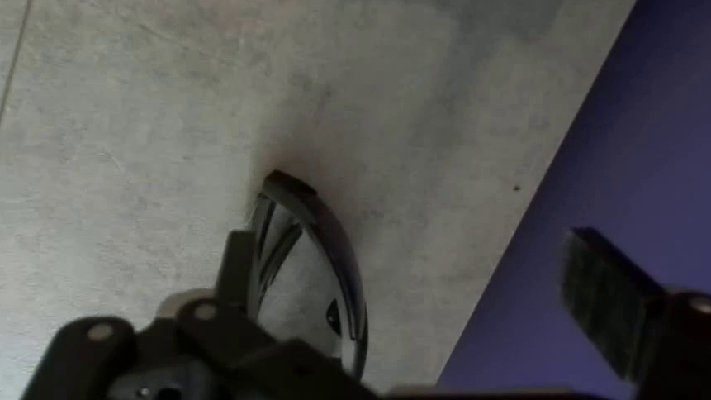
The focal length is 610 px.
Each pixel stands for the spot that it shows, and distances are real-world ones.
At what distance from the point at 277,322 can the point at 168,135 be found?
0.318ft

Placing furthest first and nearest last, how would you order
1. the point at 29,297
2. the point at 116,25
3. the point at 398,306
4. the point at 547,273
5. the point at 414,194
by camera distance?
1. the point at 547,273
2. the point at 398,306
3. the point at 414,194
4. the point at 29,297
5. the point at 116,25

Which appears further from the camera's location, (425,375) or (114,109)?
(425,375)

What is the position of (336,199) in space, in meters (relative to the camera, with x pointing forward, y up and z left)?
(0.240, 0.000, 0.008)

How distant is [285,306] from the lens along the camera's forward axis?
0.830 ft

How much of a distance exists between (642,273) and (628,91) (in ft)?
0.56

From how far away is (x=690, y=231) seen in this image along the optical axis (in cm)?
26.8

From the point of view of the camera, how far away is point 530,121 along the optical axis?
0.27 metres

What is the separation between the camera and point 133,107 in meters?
0.19

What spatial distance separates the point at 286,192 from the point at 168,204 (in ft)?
0.14

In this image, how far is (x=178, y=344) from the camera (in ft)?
0.36

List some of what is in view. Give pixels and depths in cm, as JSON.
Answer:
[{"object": "shades", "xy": [333, 237], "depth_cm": 22.0}, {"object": "purple wall", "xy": [696, 93], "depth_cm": 26.8}]

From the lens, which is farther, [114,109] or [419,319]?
[419,319]

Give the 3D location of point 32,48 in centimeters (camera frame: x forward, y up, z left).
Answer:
(17.2, 4.5, 9.7)

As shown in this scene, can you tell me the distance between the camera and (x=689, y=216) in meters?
0.27

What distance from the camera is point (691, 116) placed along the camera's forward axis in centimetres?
26.9

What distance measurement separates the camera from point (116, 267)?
0.21 metres

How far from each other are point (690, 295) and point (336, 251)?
0.382 ft
